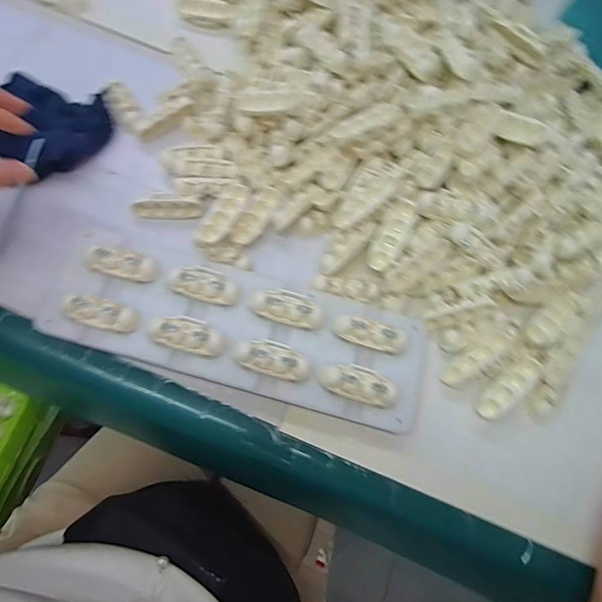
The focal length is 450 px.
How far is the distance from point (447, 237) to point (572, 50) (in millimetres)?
276

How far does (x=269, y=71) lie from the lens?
463 mm

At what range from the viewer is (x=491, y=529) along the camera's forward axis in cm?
37.3

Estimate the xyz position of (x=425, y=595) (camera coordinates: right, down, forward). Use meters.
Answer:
(0.313, 0.743, 1.163)

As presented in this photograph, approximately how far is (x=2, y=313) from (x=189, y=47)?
1.093 ft

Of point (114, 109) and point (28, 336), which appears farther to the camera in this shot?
point (114, 109)

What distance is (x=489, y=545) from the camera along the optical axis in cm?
37.3

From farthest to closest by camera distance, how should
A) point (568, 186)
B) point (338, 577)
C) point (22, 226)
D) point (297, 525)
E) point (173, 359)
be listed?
point (338, 577) → point (297, 525) → point (568, 186) → point (22, 226) → point (173, 359)

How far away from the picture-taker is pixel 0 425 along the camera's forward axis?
0.53 meters

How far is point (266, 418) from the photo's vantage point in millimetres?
375

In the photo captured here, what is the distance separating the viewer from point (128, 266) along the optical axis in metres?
0.38

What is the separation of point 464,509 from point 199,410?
0.23m

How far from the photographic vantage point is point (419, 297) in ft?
1.39

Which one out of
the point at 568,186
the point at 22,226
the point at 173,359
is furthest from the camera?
the point at 568,186

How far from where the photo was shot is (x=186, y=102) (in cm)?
44.4

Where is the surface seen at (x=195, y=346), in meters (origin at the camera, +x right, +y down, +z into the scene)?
(-0.085, 0.037, 0.362)

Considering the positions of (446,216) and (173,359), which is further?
(446,216)

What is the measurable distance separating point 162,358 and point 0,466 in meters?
0.33

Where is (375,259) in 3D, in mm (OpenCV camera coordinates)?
(66, -37, 411)

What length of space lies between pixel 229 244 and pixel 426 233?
6.95 inches

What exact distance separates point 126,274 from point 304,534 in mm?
340

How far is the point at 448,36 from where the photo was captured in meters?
0.44

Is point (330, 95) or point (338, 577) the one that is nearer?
point (330, 95)
